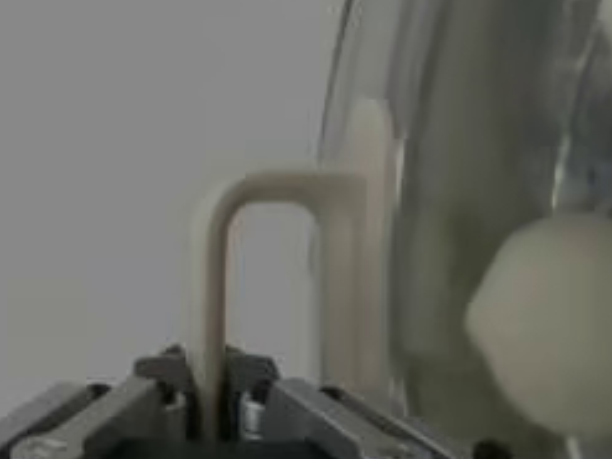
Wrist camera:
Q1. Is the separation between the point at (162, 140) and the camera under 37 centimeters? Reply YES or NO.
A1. NO

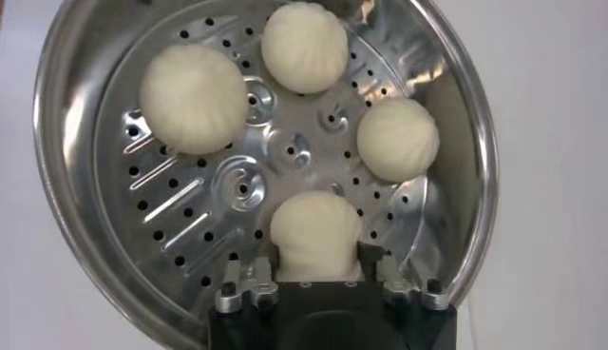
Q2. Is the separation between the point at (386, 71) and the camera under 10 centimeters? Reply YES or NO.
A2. NO

